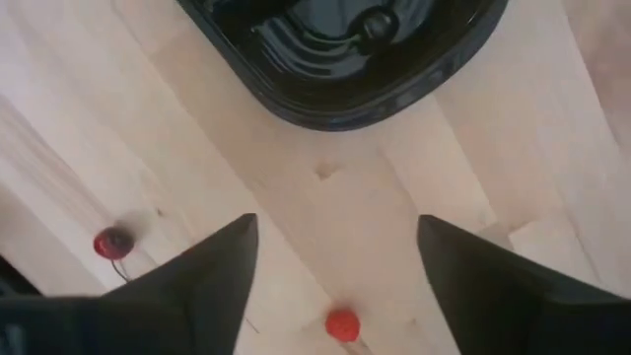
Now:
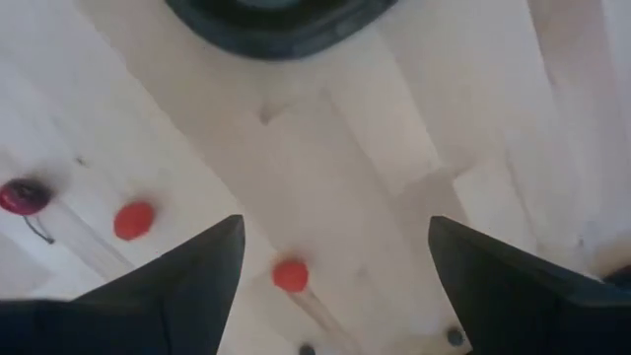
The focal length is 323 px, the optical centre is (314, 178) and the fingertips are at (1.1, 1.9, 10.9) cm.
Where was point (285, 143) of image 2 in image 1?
[342, 199]
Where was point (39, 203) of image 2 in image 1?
[125, 249]
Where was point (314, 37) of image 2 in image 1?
[372, 111]
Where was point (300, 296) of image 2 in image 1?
[351, 346]
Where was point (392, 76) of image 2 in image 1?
[449, 138]
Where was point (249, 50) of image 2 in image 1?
[314, 124]
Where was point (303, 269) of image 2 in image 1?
[354, 320]
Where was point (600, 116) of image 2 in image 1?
out of view
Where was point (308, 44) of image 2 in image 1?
[367, 116]
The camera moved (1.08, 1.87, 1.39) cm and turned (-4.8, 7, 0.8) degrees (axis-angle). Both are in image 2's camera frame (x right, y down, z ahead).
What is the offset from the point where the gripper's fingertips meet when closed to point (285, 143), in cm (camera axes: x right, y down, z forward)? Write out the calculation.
Same point in image 1: (342, 199)
Lens distortion: small
With the camera's turn undone = (342, 199) rotated by (4.8, -7, -0.8) degrees = (303, 172)
Parallax in y = 172 - 143 = 29 px
Pixels from centre = 172 - 178 = -6 px
Depth = (focal length * move down - pixels from centre * move ahead) / parallax = (323 * 1.87 - (-6) * 1.39) / 29 = (604.01 - (-8.34)) / 29 = 612.35 / 29 = 21.1 cm
Right of the camera = (x - centre x) * depth / focal length = (285 - 314) * 21.1 / 323 = -1.9 cm
Down from the camera = (y - centre y) * depth / focal length = (143 - 178) * 21.1 / 323 = -2.3 cm
From the fingertips = (right, down, depth) - fingertips = (-1.9, -2.3, 21.1) - (1.1, 1.9, 10.9) = (-3.0, -4.2, 10.2) cm
Would closing now pinch that exact spot? no
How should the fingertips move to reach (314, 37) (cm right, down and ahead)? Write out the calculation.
Same point in image 1: (372, 111)
Lens distortion: small
With the camera's turn undone = (372, 111) rotated by (4.8, -7, -0.8) degrees = (332, 83)
Parallax in y = 83 - 37 = 46 px
Pixels from centre = 83 - 178 = -95 px
Depth = (focal length * move down - pixels from centre * move ahead) / parallax = (323 * 1.87 - (-95) * 1.39) / 46 = (604.01 - (-132.05)) / 46 = 736.06 / 46 = 16.0 cm
Right of the camera = (x - centre x) * depth / focal length = (314 - 314) * 16.0 / 323 = 0.0 cm
Down from the camera = (y - centre y) * depth / focal length = (37 - 178) * 16.0 / 323 = -7.0 cm
From the fingertips = (right, down, depth) - fingertips = (0.0, -7.0, 16.0) - (1.1, 1.9, 10.9) = (-1.1, -8.9, 5.1) cm
Would closing now pinch that exact spot? no
